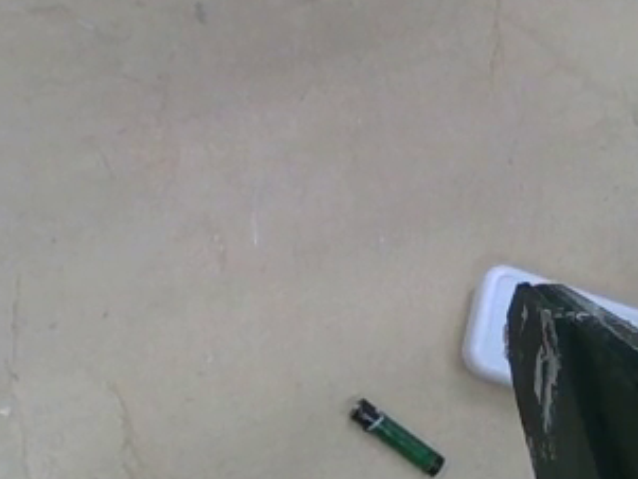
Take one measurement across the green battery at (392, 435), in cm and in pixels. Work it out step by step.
True size: about 4.4 cm
Edges: (355, 407), (440, 470)
Apparent size = sqrt((440 - 355)^2 + (470 - 407)^2) = 106 px
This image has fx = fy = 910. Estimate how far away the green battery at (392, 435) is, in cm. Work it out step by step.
Distance = focal length * true size / apparent size = 910 * 4.4 / 106 = 37.8 cm
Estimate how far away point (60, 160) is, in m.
0.399
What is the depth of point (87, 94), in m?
0.411
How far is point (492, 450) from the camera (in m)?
0.391
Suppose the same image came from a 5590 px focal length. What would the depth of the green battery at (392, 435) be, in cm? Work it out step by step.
Distance = focal length * true size / apparent size = 5590 * 4.4 / 106 = 232.0 cm
